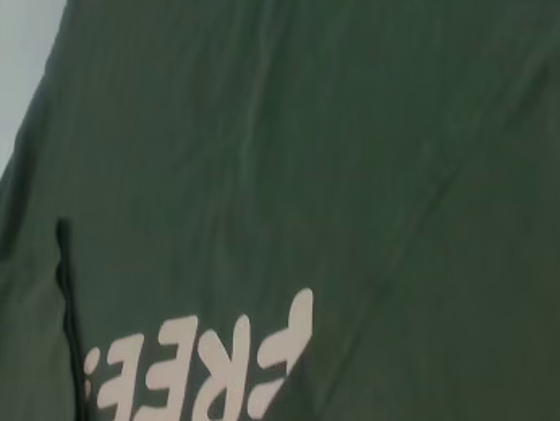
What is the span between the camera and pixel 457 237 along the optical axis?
32.5cm

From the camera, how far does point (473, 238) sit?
31.9 centimetres

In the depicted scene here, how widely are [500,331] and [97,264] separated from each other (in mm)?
285

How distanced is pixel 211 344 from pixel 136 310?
7.4 cm

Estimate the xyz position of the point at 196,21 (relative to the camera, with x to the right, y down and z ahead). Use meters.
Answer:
(-0.048, -0.109, 0.559)

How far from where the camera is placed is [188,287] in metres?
0.45

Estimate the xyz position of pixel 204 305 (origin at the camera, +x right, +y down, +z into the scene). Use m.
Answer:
(-0.033, 0.041, 0.430)

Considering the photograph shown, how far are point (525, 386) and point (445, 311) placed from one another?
4.2 cm

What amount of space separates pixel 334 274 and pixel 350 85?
8.8 cm

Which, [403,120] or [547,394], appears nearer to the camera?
[547,394]

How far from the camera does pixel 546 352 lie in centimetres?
28.0

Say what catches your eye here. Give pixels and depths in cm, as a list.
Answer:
- shirt (392, 80): 38.8 cm

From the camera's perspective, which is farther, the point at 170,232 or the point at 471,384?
the point at 170,232

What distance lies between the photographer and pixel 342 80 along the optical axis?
416mm

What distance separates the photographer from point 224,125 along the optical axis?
0.48 m

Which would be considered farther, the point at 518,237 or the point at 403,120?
the point at 403,120

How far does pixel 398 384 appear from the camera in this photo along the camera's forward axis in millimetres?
320

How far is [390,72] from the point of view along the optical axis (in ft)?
1.28
